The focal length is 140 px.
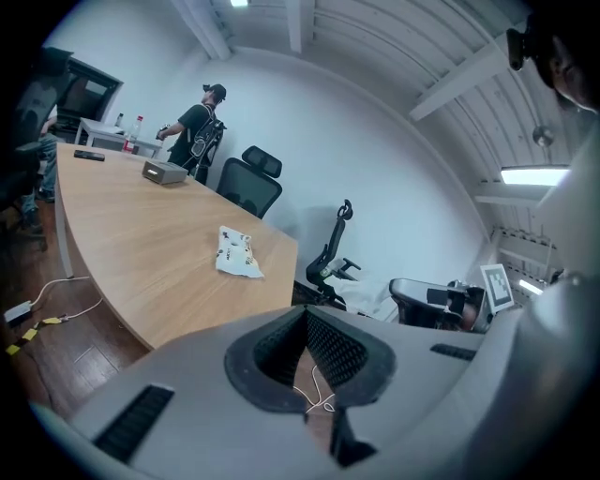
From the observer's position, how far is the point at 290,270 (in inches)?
18.65

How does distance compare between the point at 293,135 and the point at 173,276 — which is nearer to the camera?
the point at 173,276

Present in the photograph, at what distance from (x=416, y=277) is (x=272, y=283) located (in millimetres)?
2302

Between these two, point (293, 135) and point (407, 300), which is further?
point (293, 135)

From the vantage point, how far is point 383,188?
152.2 cm

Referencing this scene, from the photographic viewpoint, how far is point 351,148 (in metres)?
1.431

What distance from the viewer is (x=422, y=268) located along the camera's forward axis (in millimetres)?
1701

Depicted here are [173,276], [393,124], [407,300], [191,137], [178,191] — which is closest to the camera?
[407,300]

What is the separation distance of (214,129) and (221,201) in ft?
2.856

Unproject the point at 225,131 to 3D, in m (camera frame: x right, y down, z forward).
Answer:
(-0.957, -1.332, 1.393)

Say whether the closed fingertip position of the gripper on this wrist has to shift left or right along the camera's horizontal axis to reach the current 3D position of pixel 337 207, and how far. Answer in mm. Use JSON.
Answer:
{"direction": "right", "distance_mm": 408}

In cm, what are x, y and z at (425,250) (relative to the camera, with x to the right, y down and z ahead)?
(177.4, 18.5, 165.7)

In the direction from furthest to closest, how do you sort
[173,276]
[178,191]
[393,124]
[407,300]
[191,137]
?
[393,124] > [191,137] > [178,191] > [173,276] > [407,300]

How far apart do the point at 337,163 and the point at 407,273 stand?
1771mm

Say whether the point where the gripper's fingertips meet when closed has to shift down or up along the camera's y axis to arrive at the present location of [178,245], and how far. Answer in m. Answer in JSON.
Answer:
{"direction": "up", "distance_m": 0.037}

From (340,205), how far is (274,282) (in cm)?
142.0

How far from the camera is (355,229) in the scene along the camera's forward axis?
1638 mm

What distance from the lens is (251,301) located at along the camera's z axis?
0.262m

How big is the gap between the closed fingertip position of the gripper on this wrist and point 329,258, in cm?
117.6

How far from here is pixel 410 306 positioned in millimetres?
151

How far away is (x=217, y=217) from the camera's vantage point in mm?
510

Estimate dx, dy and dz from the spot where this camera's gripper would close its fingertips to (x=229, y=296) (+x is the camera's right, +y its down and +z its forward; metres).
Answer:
(-0.145, 0.058, 0.128)

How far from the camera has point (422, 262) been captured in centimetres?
168.6

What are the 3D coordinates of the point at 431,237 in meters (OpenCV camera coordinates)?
(1.869, -0.005, 1.618)

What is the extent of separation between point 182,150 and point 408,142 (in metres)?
2.517

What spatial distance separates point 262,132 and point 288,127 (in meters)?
0.315

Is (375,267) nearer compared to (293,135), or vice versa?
(293,135)
